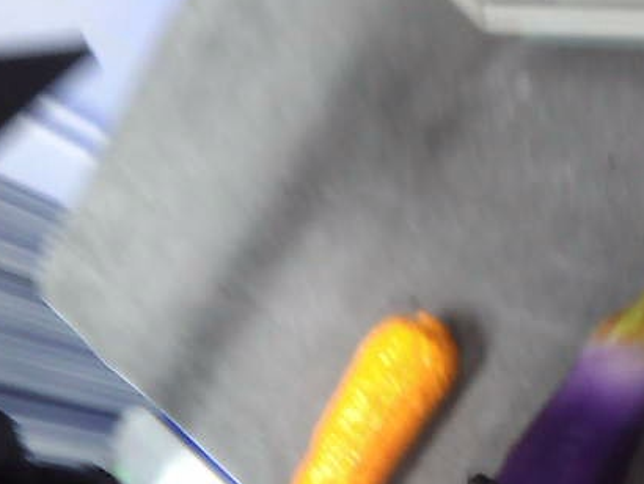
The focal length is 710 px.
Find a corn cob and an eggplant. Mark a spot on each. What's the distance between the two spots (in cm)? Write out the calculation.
Corn cob: at (376, 421), depth ≈ 34.9 cm
Eggplant: at (572, 436), depth ≈ 27.6 cm
Gap in the image plane ≈ 6.8 cm
Depth gap = 34.9 − 27.6 = 7.3 cm
Total distance = √(gap in the image plane² + depth gap²) = √(6.8² + 7.3²) = 10.0 cm
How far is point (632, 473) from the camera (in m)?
0.30
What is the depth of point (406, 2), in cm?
49.2
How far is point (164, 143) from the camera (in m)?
0.67
